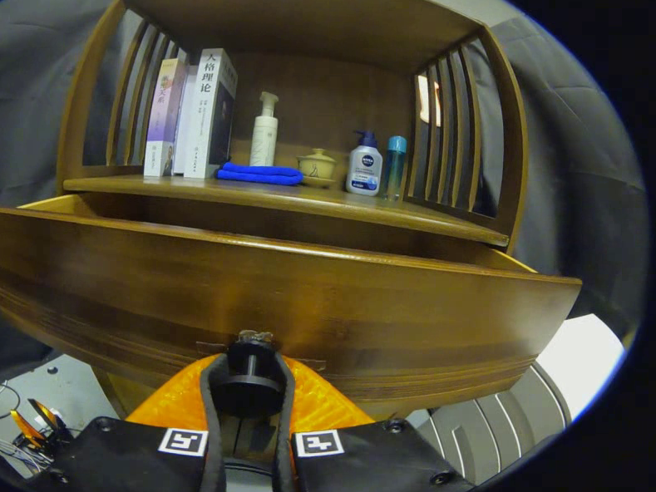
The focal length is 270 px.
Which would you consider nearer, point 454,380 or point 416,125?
point 454,380

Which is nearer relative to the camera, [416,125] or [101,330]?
[101,330]

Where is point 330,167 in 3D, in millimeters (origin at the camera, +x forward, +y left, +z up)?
(483, -10, 164)

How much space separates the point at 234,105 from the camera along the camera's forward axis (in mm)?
497

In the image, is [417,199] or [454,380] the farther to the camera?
[417,199]

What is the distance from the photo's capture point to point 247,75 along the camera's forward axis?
1.577 ft

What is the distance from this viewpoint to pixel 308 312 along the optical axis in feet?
0.488

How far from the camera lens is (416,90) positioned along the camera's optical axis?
51.0 cm

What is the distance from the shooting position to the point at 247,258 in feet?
0.443

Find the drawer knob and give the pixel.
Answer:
[249, 357]

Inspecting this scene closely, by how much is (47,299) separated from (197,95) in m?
0.379

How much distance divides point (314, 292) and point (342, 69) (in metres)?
0.612

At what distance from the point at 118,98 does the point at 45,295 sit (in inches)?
14.06

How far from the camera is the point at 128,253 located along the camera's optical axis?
12.2 cm

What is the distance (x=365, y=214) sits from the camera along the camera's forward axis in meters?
0.257

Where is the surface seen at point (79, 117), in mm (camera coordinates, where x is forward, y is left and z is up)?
(192, 288, 195)

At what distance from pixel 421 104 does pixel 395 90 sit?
0.076m

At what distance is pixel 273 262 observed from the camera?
5.42 inches
